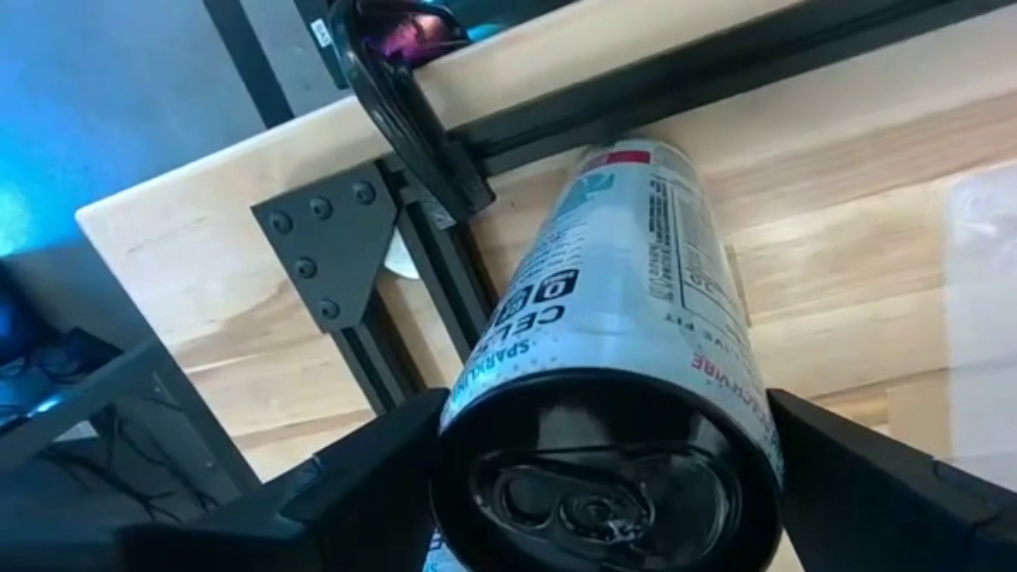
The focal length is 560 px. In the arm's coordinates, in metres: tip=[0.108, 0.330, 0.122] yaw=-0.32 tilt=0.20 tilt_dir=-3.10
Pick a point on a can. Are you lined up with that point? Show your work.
Can: at (608, 478)
Where the gripper would land: (605, 412)
Gap right in the image: about 0.003 m
Gap up in the image: about 0.005 m, ignoring height (the point only appears below the landing spot because of the viewpoint)
Image right, in the arm's axes = (cos(yaw), sin(yaw)) = (cos(-0.32), sin(-0.32)) = (0.949, -0.315)
Image up, in the arm's axes = (-sin(yaw), cos(yaw)) = (0.315, 0.949)
Move = gap right * image right + gap up * image up = 0.003 * (0.949, -0.315) + 0.005 * (0.315, 0.949) = (0.004, 0.004) m
New position = tip + move = (0.108, 0.330) + (0.004, 0.004) = (0.112, 0.334) m
Length of the move = sqrt(0.004^2 + 0.004^2) = 0.006 m
Lined up (within 0.02 m)? 0.006 < 0.02, so yes
